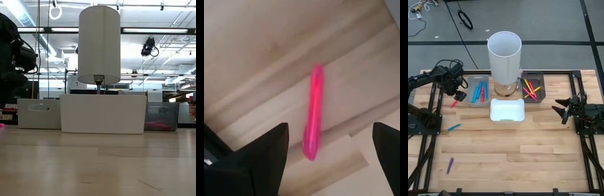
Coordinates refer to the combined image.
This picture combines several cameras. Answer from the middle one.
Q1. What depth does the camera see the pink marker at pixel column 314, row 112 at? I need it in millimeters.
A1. about 157 mm

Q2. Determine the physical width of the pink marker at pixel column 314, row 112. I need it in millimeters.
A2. about 13 mm

